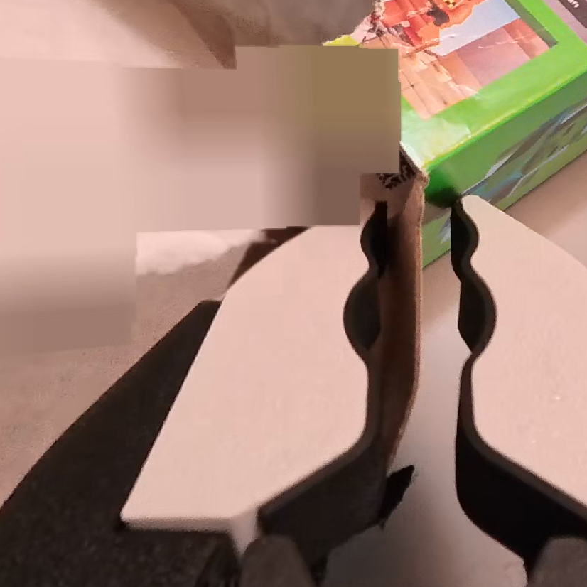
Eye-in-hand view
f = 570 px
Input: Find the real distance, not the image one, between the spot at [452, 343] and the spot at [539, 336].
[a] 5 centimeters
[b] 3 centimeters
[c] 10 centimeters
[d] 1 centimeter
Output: c
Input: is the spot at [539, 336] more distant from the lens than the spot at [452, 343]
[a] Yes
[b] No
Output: b
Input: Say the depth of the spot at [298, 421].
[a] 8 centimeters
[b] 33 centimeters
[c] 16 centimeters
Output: a
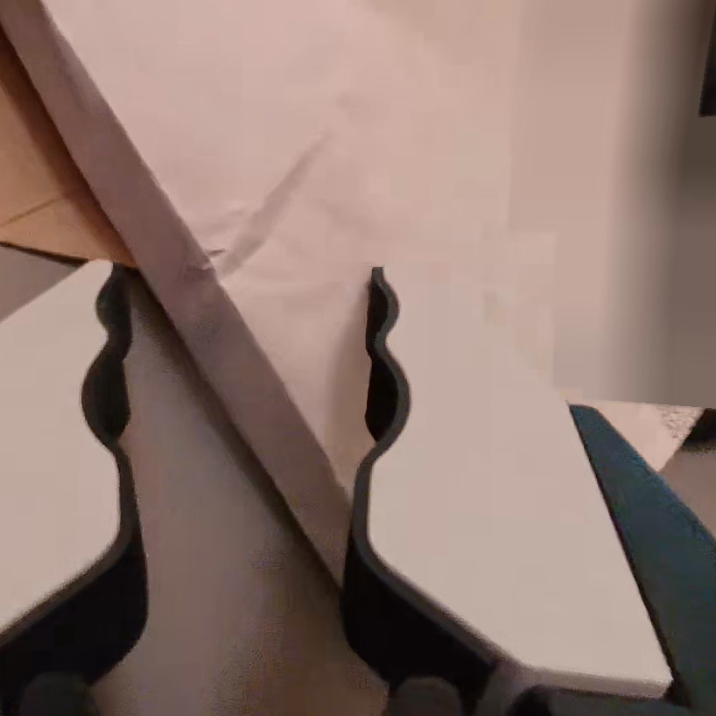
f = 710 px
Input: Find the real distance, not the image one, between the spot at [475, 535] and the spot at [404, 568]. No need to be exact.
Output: 1 centimeter
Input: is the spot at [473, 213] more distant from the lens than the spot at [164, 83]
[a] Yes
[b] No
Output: a
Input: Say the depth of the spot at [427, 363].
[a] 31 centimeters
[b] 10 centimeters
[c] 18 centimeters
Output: b
